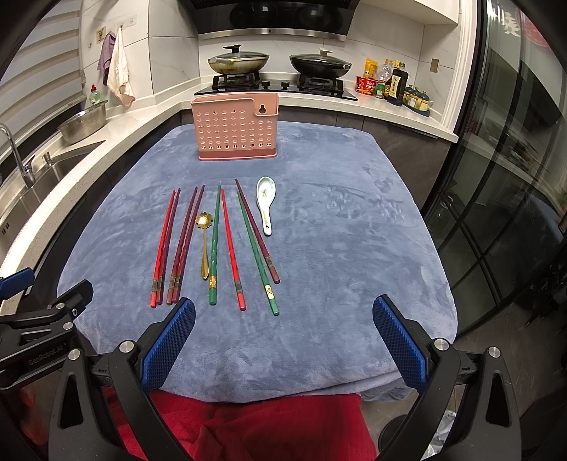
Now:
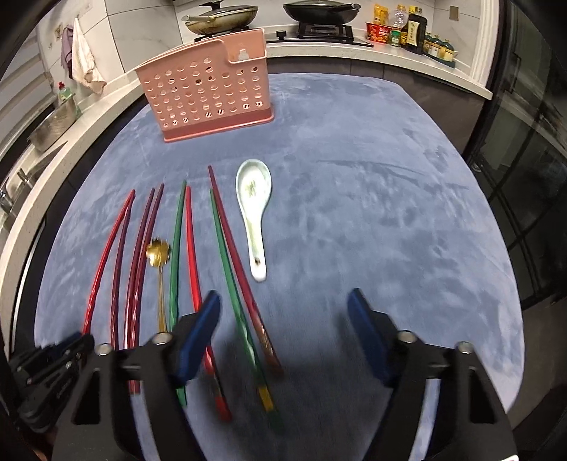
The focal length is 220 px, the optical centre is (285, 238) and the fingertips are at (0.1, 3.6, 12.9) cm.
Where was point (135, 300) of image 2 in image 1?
[184, 246]
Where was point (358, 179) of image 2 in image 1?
[326, 194]
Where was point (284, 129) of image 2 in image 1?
[283, 163]
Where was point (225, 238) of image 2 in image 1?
[248, 216]
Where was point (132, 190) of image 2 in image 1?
[178, 186]
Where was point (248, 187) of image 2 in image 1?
[262, 192]
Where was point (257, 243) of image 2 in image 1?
[267, 219]
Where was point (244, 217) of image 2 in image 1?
[260, 207]
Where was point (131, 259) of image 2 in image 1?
[182, 224]
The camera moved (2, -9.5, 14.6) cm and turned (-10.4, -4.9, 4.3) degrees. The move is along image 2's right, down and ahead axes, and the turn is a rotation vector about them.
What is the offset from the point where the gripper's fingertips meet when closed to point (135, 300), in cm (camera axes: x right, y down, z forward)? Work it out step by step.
Same point in image 1: (184, 246)
Lens distortion: too large to triangulate
Depth ≈ 16.8 cm
Right of the camera ≈ -14.2 cm
Down from the camera ≈ 5.9 cm
Offset = (right, down, depth) - fingertips = (-14.2, 5.9, 16.8) - (0.1, 3.6, 12.9) = (-14.3, 2.3, 3.9) cm
Would closing now pinch that exact spot? no
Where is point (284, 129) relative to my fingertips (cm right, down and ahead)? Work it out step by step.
Same point in image 1: (283, 163)
Lens distortion: too large to triangulate
Depth ≈ 28.6 cm
Right of the camera ≈ -0.2 cm
Down from the camera ≈ -15.5 cm
Offset = (right, down, depth) - fingertips = (-0.2, -15.5, 28.6) - (0.1, 3.6, 12.9) = (-0.3, -19.1, 15.7) cm
Would closing now pinch that exact spot? no
